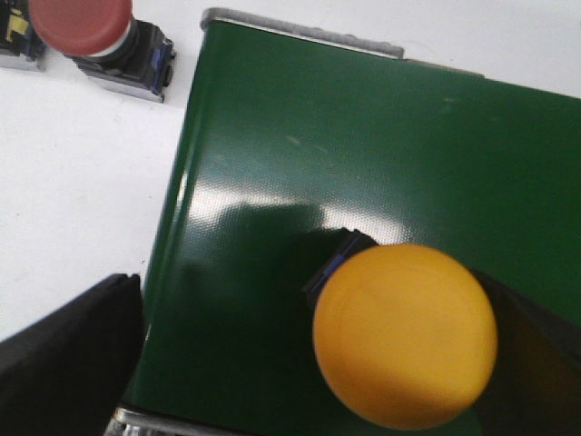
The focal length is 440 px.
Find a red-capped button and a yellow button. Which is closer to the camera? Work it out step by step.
Red-capped button: at (82, 27), depth ≈ 16.7 cm
Yellow button: at (404, 329), depth ≈ 9.6 cm
Compare the depths: 9.6 < 16.7
Closer: yellow button
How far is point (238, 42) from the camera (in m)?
0.173
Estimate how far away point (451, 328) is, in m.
0.094
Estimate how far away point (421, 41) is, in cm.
24.5
